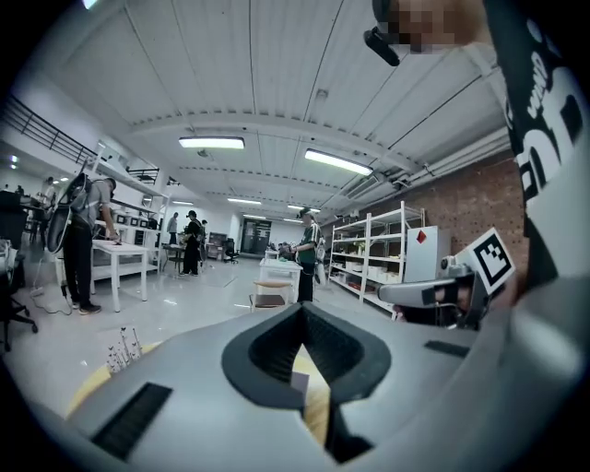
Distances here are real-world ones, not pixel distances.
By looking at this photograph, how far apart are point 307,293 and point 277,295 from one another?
2.004 ft

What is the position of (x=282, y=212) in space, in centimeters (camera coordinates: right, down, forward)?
(-50.5, -81.5, 484.6)

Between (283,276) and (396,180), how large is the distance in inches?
114.42

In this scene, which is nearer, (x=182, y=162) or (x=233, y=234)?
(x=182, y=162)

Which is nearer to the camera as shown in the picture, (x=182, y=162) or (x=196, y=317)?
(x=196, y=317)

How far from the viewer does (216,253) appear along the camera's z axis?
462.6 cm

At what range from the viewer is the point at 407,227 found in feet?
7.245

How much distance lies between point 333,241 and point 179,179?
5.228 metres

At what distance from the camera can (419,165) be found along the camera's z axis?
6.949 ft

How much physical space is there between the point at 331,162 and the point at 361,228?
2473 mm

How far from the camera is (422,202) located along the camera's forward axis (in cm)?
216.5

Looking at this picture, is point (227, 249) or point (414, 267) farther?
point (227, 249)

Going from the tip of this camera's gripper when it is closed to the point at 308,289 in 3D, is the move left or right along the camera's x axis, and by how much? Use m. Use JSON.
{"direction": "right", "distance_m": 0.178}

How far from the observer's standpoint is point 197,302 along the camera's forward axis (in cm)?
179.6

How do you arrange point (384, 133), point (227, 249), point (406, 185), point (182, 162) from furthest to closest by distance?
point (227, 249) → point (182, 162) → point (406, 185) → point (384, 133)

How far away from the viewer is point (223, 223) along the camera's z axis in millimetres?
4438

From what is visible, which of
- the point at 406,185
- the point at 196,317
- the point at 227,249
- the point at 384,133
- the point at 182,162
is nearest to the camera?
the point at 196,317

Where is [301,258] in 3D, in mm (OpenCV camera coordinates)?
(79, 363, 2154)

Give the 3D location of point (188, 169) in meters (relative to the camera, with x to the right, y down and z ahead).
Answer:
(-3.094, -1.900, 3.162)

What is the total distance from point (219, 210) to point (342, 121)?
14.531 feet

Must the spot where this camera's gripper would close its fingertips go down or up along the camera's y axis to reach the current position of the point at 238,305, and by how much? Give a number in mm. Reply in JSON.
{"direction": "down", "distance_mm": 1106}

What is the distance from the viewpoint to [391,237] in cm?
229.1

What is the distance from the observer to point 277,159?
2871mm

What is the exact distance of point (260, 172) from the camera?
346.6cm

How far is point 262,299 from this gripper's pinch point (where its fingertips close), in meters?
1.637

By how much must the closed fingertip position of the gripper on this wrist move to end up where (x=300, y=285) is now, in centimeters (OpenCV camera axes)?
(4.4, 75.9, 207.5)

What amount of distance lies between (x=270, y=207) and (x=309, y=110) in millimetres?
3439
